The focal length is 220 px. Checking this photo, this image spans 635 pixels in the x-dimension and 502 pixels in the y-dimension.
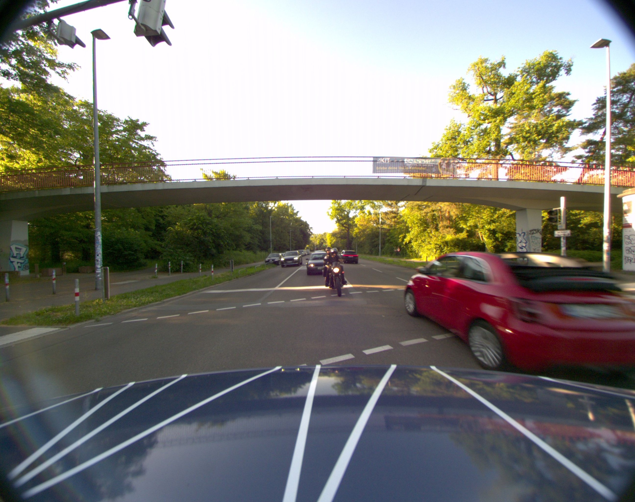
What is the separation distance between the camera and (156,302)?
7802mm

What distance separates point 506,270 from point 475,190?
13.5 meters

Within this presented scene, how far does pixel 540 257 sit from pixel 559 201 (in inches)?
205

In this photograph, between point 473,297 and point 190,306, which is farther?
point 190,306

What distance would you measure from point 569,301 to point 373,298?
5.46m

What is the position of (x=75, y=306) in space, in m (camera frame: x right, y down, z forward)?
(-5.90, 1.28, 5.40)

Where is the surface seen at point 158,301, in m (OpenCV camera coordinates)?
(-5.64, 1.70, 7.86)

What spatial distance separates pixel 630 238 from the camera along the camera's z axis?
34.5 feet

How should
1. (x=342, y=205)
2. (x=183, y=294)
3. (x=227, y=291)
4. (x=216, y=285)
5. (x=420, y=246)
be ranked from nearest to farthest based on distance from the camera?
1. (x=183, y=294)
2. (x=227, y=291)
3. (x=216, y=285)
4. (x=420, y=246)
5. (x=342, y=205)

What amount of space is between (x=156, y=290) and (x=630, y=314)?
1281cm

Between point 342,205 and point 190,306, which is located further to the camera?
point 342,205

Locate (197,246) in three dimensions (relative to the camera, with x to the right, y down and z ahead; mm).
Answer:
(-10348, -606, 19060)

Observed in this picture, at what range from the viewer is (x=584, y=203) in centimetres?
1421

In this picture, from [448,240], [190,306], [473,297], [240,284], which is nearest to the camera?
[473,297]

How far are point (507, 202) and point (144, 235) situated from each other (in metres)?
37.3

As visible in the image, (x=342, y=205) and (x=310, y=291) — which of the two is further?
(x=342, y=205)

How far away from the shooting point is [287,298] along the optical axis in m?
7.86

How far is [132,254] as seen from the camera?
17998 mm

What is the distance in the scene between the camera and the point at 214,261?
811 inches

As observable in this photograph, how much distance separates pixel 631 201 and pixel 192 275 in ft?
82.0

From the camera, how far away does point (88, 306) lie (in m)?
7.33

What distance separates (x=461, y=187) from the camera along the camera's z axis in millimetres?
13029

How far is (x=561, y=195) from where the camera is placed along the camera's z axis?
44.2 feet
